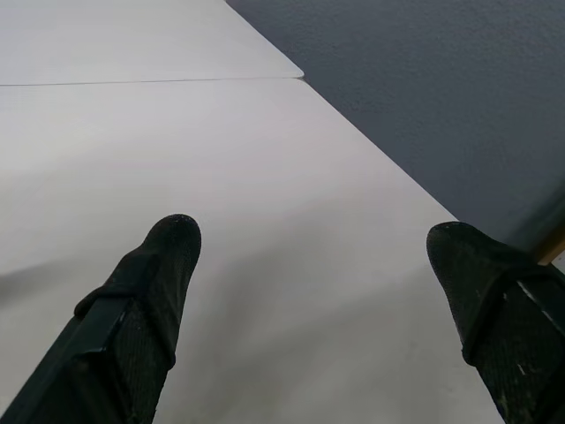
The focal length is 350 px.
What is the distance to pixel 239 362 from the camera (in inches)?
4.51

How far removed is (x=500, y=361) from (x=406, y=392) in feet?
0.186

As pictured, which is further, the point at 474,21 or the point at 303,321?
the point at 474,21

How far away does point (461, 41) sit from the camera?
0.444m

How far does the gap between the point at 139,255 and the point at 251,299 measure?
2.60 inches

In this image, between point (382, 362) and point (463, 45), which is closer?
point (382, 362)

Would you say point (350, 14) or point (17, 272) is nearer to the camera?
point (17, 272)

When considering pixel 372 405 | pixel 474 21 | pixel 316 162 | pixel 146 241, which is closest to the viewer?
pixel 146 241

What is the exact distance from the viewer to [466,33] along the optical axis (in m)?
0.437

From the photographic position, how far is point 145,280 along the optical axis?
0.067 metres

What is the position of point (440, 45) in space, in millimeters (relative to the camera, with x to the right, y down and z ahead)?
(216, -224, 461)

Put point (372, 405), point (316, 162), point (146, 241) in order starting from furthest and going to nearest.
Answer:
point (316, 162), point (372, 405), point (146, 241)

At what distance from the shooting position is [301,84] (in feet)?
1.071

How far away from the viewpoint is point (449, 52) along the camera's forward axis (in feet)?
1.506

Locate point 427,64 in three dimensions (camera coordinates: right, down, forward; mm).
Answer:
(208, -207, 481)

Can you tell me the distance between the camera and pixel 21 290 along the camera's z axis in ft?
0.406

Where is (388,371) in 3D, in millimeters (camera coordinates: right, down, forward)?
(39, 56, 122)

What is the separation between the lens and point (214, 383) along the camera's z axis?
10.7 cm

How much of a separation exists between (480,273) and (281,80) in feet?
0.930

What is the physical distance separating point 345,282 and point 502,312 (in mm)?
84

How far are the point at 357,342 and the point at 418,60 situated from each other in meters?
0.471

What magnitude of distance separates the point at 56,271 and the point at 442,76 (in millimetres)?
512

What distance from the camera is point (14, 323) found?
0.115 m
